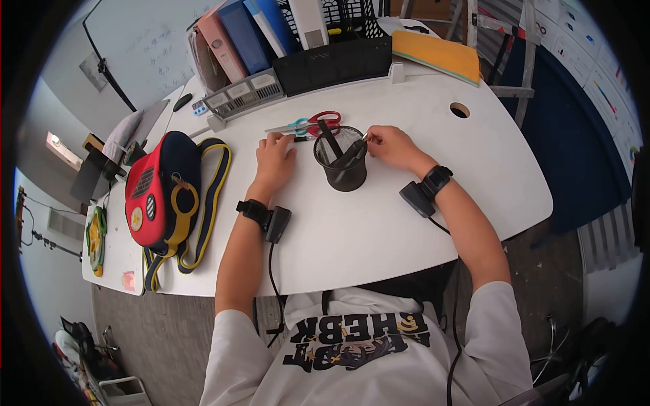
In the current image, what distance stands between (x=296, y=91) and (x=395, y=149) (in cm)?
34.5

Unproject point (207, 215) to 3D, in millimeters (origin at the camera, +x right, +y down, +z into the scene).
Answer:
(-292, 37, 425)

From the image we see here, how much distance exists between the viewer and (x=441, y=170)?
1.045 feet

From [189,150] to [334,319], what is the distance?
0.538 meters

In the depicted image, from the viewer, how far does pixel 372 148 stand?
1.269ft

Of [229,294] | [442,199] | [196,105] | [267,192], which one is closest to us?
[229,294]

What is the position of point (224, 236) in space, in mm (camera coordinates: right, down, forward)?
(-242, 84, 417)

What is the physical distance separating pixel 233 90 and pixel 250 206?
353mm

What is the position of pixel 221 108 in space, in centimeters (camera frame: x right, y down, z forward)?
(-32.5, -26.8, 50.7)

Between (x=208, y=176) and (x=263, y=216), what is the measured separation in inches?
9.60

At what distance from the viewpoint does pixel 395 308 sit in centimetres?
34.0

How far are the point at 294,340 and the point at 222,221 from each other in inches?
11.77

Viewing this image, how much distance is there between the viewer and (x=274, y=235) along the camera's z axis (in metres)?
0.366

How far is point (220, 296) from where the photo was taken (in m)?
0.289

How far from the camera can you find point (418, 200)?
1.141ft

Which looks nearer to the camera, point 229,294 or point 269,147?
point 229,294

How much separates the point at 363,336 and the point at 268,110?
587 millimetres

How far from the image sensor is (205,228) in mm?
417

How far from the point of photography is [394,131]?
35.9cm

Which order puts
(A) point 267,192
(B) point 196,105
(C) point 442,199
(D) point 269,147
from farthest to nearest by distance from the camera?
1. (B) point 196,105
2. (D) point 269,147
3. (A) point 267,192
4. (C) point 442,199

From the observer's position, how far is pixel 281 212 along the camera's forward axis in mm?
374

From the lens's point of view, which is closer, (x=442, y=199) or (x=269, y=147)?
(x=442, y=199)

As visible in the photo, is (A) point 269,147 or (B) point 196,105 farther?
(B) point 196,105
